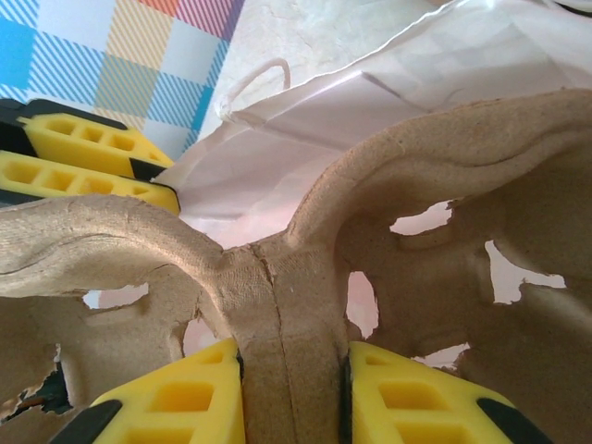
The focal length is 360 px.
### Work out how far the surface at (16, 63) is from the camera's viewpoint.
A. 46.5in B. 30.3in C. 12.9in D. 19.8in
D.

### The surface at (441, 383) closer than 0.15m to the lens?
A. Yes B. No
A.

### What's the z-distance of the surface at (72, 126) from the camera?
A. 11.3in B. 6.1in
B.

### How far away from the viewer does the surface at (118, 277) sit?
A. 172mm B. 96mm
B.

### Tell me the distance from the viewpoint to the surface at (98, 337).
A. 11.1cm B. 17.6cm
A.

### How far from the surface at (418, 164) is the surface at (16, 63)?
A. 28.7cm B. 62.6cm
B.

